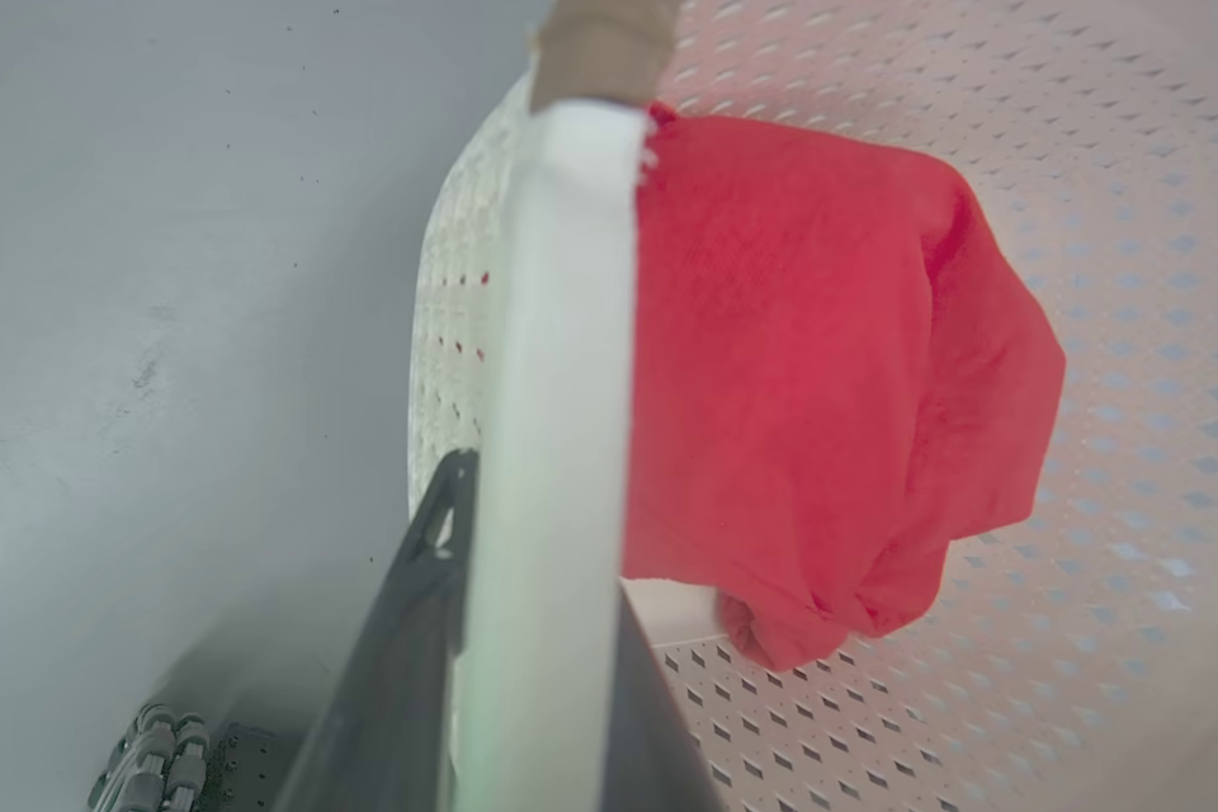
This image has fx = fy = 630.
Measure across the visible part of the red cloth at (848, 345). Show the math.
True span ≈ 18.1 cm
Edges: (838, 645), (855, 142)
Span in pixels = √((855 - 838)² + (645 - 142)²) = 503 px
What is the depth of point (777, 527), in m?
0.203
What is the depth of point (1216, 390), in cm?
22.8
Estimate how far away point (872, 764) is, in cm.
23.4
